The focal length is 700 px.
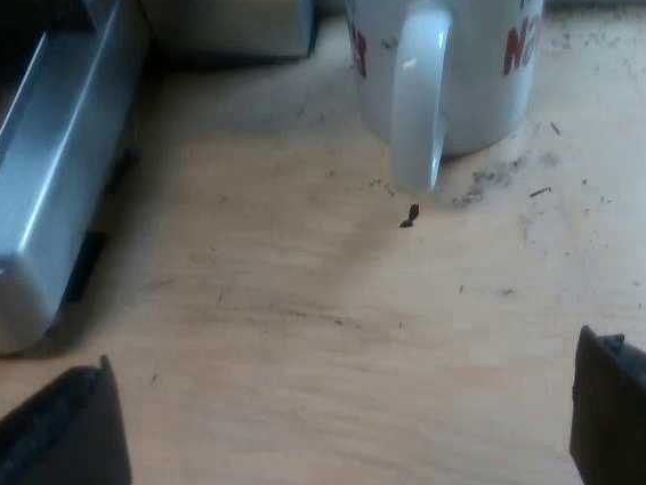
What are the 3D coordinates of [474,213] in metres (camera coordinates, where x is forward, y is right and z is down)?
(0.297, 0.065, -0.012)

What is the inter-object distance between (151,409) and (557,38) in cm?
26.0

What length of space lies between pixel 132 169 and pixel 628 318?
0.752 ft

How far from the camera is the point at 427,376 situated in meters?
0.258

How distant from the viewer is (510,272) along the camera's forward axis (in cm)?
27.9

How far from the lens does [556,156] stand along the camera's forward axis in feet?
1.014

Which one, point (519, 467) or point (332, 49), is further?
point (332, 49)

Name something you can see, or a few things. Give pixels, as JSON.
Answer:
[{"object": "white mug", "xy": [445, 61]}]

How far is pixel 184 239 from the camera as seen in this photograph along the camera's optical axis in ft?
1.021

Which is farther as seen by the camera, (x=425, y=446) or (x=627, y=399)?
(x=425, y=446)

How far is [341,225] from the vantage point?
11.97 inches

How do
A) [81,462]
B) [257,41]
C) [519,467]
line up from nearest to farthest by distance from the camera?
[81,462] → [519,467] → [257,41]

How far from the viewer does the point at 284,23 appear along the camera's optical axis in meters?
0.348

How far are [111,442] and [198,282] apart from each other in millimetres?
197

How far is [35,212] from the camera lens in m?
0.262

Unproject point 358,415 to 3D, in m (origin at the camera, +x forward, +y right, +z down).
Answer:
(0.252, 0.013, 0.063)

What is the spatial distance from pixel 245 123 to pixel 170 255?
3.18 inches

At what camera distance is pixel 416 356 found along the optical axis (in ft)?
0.862
